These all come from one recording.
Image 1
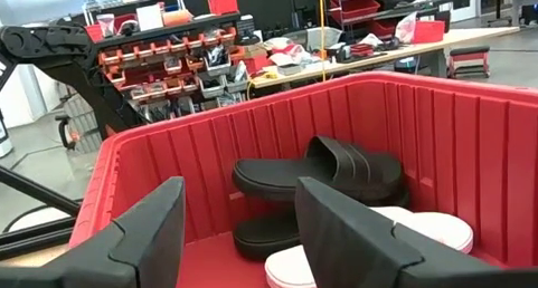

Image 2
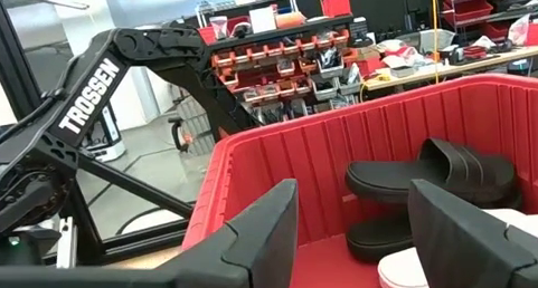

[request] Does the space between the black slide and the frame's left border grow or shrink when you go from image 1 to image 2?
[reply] grow
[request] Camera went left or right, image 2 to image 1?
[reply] right
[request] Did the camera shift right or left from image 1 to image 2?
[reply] left
